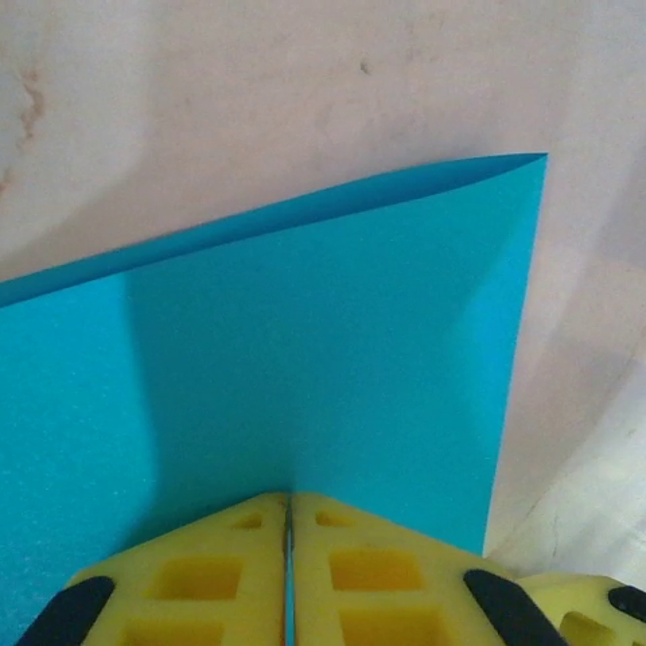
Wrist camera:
distance from camera to the paper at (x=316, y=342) in centimeters? Reply in plain English.
Roughly 8.4 centimetres from the viewpoint.
sideways move needed to align with the paper in centimeters? Reply in plain English.
I'd say 0.4 centimetres to the right.
Please tell me how far I should go up or down in the gripper's own frame to center on the paper. In centimeters, please. Reply in plain English.
3.2 centimetres up.
